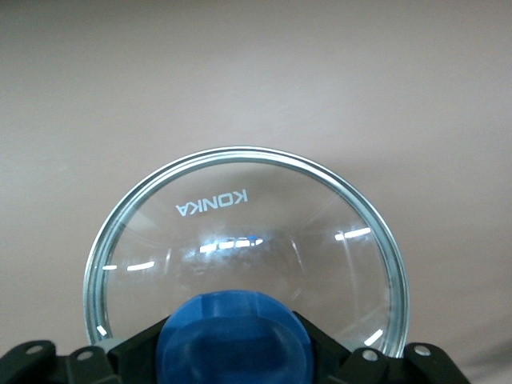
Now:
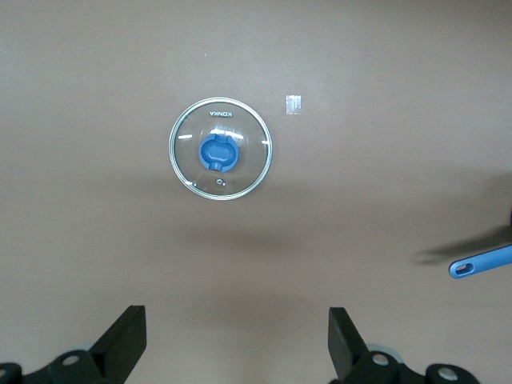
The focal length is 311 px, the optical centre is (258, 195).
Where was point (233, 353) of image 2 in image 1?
out of view
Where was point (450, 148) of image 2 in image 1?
[452, 208]
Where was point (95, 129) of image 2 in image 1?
out of view
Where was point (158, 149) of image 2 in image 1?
[42, 299]
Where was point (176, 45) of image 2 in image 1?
[25, 165]
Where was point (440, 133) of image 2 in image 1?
[428, 190]
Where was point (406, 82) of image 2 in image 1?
[352, 131]
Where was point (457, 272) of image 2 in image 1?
out of view
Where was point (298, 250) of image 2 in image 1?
out of view
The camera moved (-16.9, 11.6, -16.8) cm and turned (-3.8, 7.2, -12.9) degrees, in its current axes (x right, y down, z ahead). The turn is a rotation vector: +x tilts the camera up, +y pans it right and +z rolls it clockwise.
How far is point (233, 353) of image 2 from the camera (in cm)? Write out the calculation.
Same point in image 1: out of view, so can't triangulate
Depth ≈ 61.2 cm
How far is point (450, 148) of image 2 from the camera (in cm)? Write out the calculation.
Same point in image 1: (452, 208)
Lens distortion: small
Corrected for the turn = (452, 208) rotated by (3.8, -7.2, 12.9) degrees = (396, 223)
Disparity in y = 223 − 148 = 75 px
Pixels from centre = 223 − 195 = 28 px
Depth = (focal length × move down − pixels from centre × move ahead) / disparity = (311 × 11.6 − 28 × (-16.8)) / 75 = (3607.6 − (-470.4)) / 75 = 4078 / 75 = 54.4 cm
